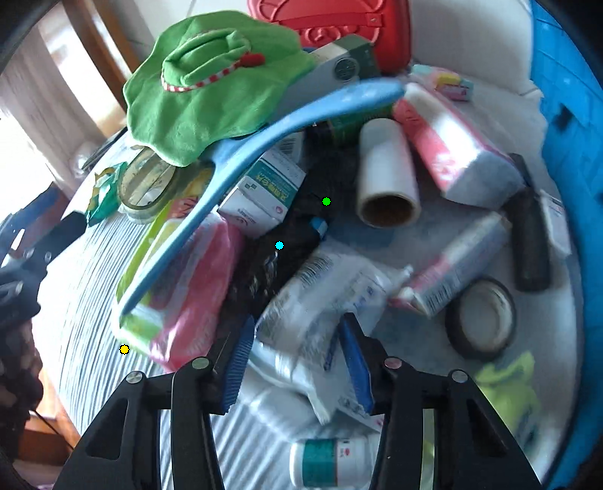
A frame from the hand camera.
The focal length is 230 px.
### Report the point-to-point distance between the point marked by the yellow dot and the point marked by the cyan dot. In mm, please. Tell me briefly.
The distance is about 191 mm.

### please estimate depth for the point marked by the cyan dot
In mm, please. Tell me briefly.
141 mm.

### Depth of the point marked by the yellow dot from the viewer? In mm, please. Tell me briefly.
It's 170 mm away.

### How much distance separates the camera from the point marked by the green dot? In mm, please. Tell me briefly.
About 155 mm.

